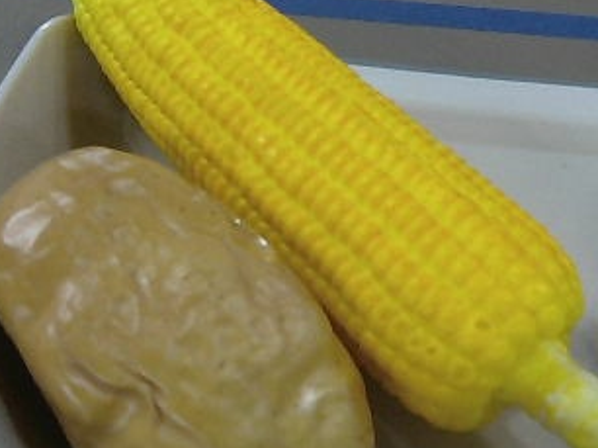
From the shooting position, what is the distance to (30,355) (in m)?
0.17

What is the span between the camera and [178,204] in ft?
0.60

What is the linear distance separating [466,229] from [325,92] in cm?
4.7

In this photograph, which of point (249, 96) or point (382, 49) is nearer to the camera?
point (249, 96)

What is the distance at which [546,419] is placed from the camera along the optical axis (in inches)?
7.06

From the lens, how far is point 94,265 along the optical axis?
0.17m

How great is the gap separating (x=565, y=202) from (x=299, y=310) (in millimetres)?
100

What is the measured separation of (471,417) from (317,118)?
7.1cm

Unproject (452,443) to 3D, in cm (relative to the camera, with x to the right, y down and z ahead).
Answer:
(3.6, 5.1, 21.1)

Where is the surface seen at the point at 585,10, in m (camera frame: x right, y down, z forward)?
(0.090, -0.068, 0.277)

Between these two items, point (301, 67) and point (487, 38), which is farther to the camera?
point (487, 38)

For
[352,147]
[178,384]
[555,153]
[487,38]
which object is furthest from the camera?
[487,38]

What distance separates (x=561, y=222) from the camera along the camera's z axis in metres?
0.24

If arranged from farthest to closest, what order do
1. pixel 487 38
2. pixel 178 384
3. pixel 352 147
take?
pixel 487 38, pixel 352 147, pixel 178 384

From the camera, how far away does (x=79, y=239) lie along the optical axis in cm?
17.7

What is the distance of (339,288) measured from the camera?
0.19 meters

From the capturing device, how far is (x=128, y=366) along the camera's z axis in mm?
166

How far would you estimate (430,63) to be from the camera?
0.27 metres

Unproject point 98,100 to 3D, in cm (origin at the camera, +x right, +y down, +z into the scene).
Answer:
(-5.5, -3.4, 25.8)

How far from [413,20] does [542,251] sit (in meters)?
0.12

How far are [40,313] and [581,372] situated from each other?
105mm

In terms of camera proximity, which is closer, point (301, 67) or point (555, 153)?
point (301, 67)
